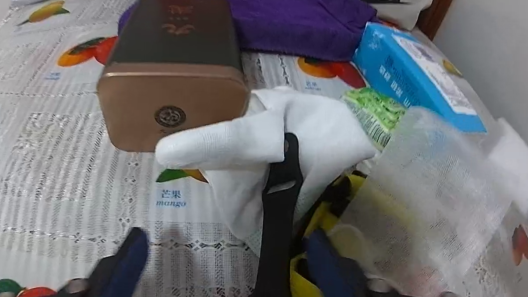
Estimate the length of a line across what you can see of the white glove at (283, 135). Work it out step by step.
True size ≈ 8.4 cm
Opposite edges: (212, 195), (330, 97)
Size in pixels = √((330 − 212)² + (195 − 97)²) = 153 px
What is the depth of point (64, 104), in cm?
18.5
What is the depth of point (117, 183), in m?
0.15
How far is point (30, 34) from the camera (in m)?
0.24
